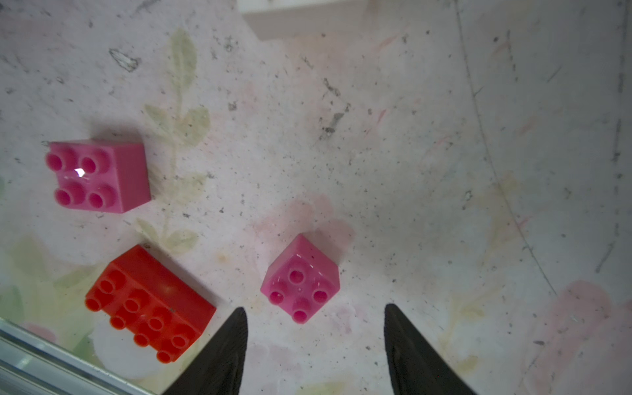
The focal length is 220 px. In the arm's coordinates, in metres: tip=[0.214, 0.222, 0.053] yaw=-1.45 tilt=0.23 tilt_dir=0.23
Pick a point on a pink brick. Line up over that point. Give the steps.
Pink brick: pixel (300, 277)
Where the gripper would land: (315, 289)
Offset right in the picture ≈ -0.008 m
Offset up in the picture ≈ 0.005 m
Picture right, in the arm's axes = (cos(yaw), sin(yaw)) = (cos(-1.45), sin(-1.45)) = (0.121, -0.993)
Picture up, in the arm's axes = (-sin(yaw), cos(yaw)) = (0.993, 0.121)
Move = offset right * picture right + offset up * picture up = -0.008 * (0.121, -0.993) + 0.005 * (0.993, 0.121) = (0.004, 0.009) m
Goal = tip + move = (0.214, 0.222) + (0.004, 0.009) = (0.218, 0.231) m
Distance to move = sqrt(0.004^2 + 0.009^2) = 0.010 m
Lined up already (within 0.02 m)? 0.010 < 0.02, so yes
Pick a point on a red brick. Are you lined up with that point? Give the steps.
Red brick: pixel (150, 305)
Where the gripper would land: (315, 289)
Offset right in the picture ≈ -0.095 m
Offset up in the picture ≈ -0.017 m
Picture right, in the arm's axes = (cos(yaw), sin(yaw)) = (cos(-1.45), sin(-1.45)) = (0.121, -0.993)
Picture up, in the arm's axes = (-sin(yaw), cos(yaw)) = (0.993, 0.121)
Move = offset right * picture right + offset up * picture up = -0.095 * (0.121, -0.993) + (-0.017) * (0.993, 0.121) = (-0.028, 0.092) m
Goal = tip + move = (0.214, 0.222) + (-0.028, 0.092) = (0.186, 0.314) m
Distance to move = sqrt((-0.028)^2 + 0.092^2) = 0.096 m
Lined up (within 0.02 m)? 0.096 >= 0.02, so no
